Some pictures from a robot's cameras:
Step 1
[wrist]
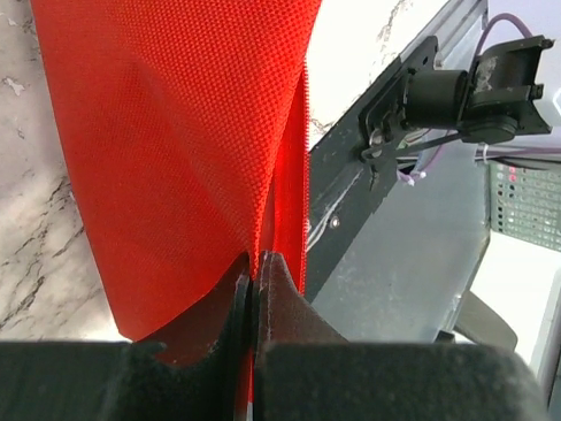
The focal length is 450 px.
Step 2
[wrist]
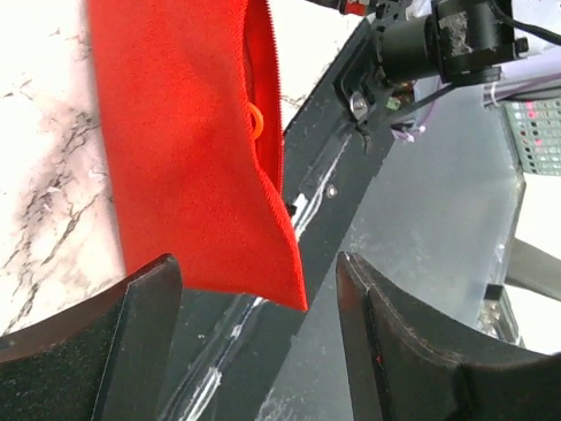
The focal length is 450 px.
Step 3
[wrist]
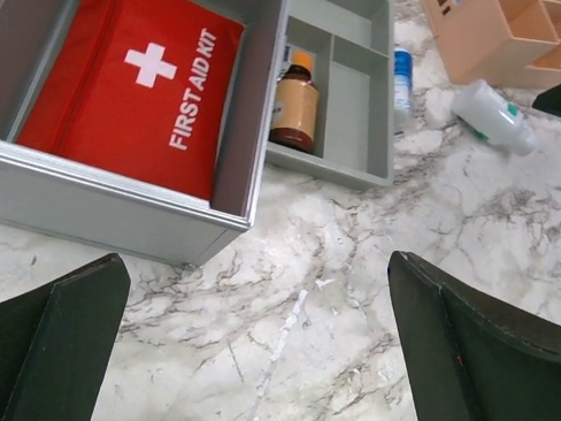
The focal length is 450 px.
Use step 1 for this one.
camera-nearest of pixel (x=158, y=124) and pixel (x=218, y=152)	Pixel (x=218, y=152).
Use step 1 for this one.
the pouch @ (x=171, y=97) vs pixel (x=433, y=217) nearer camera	The pouch @ (x=171, y=97).
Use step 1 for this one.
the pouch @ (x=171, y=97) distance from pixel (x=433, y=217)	23.8 in.
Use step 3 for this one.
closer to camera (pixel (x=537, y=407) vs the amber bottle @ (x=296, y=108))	Pixel (x=537, y=407).
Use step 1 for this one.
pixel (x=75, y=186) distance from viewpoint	7.5 in.
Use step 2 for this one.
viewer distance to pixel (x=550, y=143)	34.2 in.
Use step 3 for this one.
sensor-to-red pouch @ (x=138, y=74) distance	13.0 in.
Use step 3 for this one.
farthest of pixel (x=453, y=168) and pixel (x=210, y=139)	Pixel (x=453, y=168).
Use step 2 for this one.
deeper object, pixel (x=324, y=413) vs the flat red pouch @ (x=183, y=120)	Pixel (x=324, y=413).
